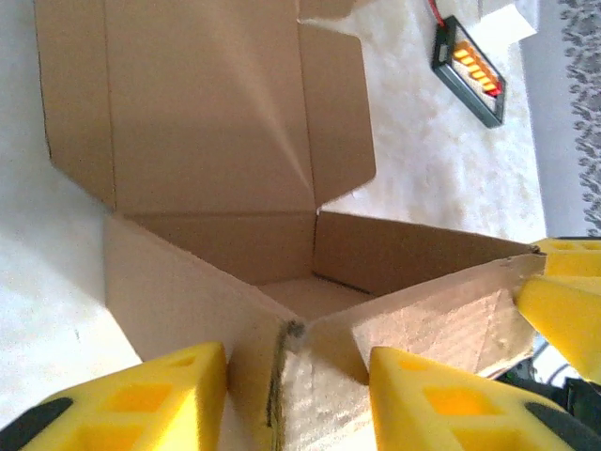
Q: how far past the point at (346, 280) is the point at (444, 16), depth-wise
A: roughly 183mm
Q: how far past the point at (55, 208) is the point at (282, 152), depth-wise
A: roughly 83mm
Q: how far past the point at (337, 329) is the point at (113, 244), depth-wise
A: roughly 94mm
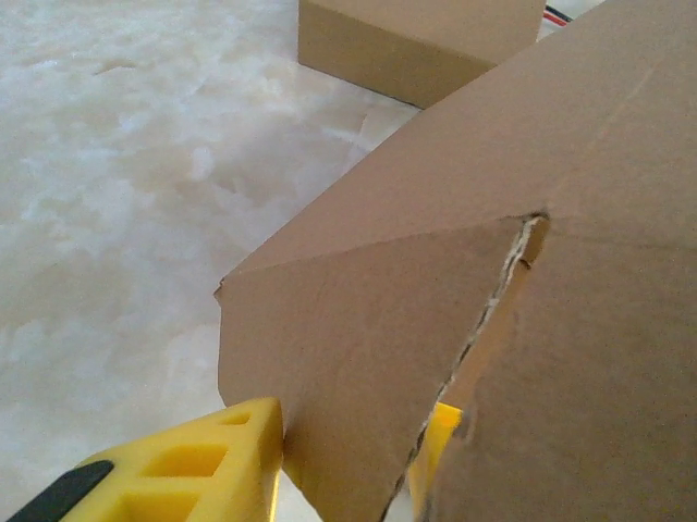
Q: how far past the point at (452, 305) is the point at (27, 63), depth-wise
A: roughly 220mm
